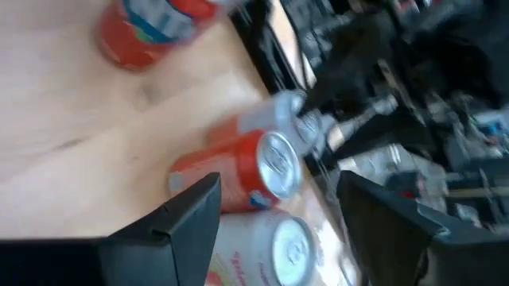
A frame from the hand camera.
To center the silver-and-red can at [264, 254] on the gripper's axis, what sideways and vertical motion is required, in centimetres? Format: JSON Count right and up as positive. -> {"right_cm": -0.3, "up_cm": -7.8}
From the jaws, how far left or right is the red can at [255, 162], in centimetres? Format: JSON Use signs: + is right. -> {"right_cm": -0.9}
How far ahead, along the approach direction, is the red can at [255, 162] from the gripper fingers, in centimetres? Format: JSON -> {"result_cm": 7.1}
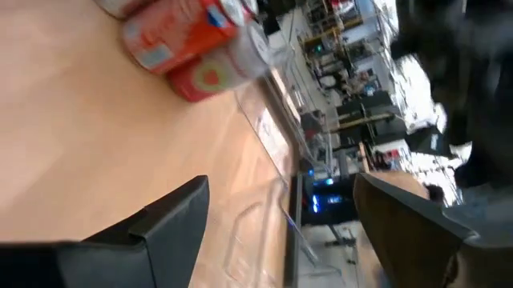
To center the can at [237, 62] on the gripper's axis, what sideways and vertical motion is required, in centimetres? Format: JSON Count right and up as positive. -> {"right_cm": -3.0, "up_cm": 3.7}
How far ahead, along the approach direction, is the can at [237, 62] from the gripper fingers, in centimetres? Format: JSON -> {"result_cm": 20.1}
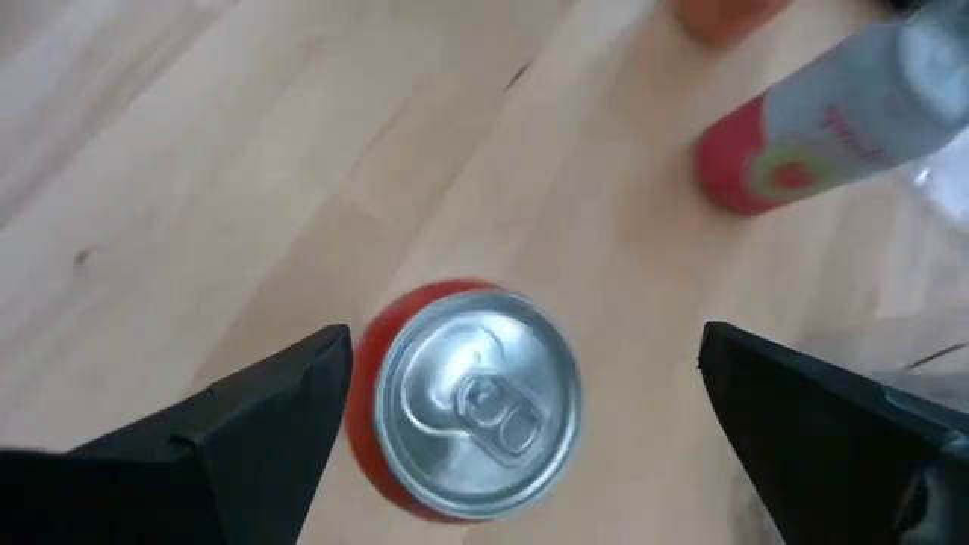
To center the can at [866, 111] on the gripper's axis, what sideways and vertical motion is required, in centimetres? Format: JSON Count right and up as positive. -> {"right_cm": 16.0, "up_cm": 4.6}
How far ahead, along the approach direction, is the can at [866, 111] from the gripper fingers, in centimetres? Format: JSON -> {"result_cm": 13.1}
